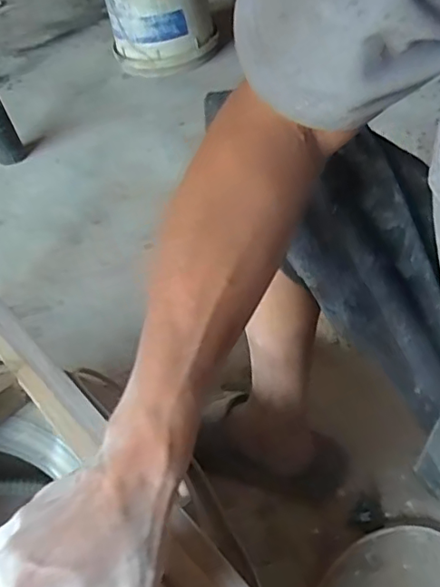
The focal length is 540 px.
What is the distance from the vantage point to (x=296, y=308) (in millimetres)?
560

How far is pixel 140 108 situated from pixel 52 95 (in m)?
0.312

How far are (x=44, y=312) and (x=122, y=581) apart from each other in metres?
0.730

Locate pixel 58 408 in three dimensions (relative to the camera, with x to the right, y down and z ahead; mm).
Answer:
(-155, 110, 541)

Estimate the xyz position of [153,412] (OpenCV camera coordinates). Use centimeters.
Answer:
(-3.6, 6.5, 30.8)

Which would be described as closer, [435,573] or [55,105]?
[435,573]

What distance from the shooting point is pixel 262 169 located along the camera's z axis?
0.307 metres

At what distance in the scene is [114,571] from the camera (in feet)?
0.991

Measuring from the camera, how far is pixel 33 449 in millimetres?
598

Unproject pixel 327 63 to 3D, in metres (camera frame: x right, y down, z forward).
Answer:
(0.052, -0.111, 0.253)

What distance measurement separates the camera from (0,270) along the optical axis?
1061mm

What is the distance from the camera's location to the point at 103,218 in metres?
1.123

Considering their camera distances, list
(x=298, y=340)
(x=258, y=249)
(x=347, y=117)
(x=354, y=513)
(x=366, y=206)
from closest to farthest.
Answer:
(x=347, y=117) < (x=258, y=249) < (x=366, y=206) < (x=298, y=340) < (x=354, y=513)

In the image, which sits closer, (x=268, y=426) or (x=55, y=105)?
(x=268, y=426)

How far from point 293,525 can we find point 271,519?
0.027 meters

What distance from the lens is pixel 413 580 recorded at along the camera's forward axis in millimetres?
626

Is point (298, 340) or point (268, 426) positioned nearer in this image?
point (298, 340)

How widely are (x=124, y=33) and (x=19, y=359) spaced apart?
1.068m

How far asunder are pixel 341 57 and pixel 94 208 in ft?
3.105

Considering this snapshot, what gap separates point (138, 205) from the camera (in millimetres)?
1132

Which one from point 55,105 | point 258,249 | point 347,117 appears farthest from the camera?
point 55,105

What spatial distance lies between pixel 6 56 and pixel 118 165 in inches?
30.76

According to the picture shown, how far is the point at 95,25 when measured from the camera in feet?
5.611
